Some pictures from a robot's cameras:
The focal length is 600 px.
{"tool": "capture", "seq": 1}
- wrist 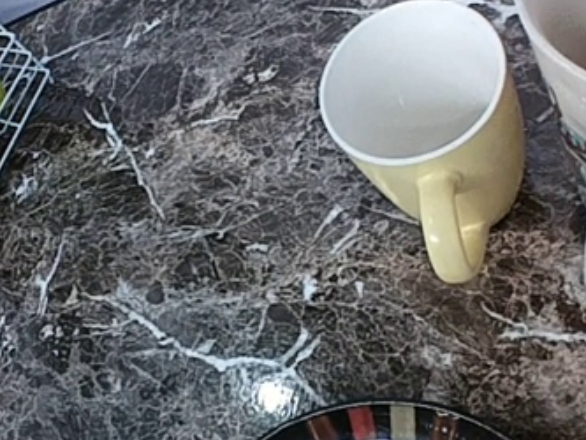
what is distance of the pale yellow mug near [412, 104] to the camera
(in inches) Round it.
11
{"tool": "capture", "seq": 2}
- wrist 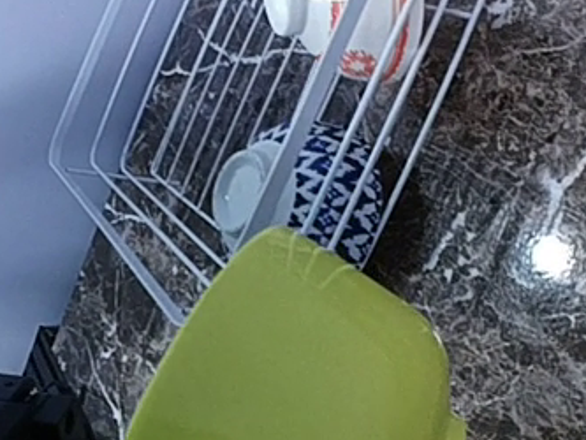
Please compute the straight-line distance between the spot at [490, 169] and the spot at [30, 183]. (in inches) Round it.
20
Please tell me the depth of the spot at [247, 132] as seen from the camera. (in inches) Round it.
19
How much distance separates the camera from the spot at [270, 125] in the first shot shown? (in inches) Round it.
16
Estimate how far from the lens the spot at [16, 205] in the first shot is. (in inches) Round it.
20
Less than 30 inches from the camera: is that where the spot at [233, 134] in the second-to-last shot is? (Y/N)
Y
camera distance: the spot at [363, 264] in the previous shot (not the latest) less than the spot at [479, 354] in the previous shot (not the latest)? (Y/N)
N
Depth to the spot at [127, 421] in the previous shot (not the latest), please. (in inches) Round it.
14
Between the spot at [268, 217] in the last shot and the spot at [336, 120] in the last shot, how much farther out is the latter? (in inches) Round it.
6
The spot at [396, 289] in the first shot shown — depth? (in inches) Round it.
12
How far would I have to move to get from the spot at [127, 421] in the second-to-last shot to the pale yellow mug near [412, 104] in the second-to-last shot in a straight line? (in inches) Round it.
10
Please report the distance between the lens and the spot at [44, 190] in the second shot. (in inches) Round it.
26
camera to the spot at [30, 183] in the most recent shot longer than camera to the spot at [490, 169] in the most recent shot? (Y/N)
Y
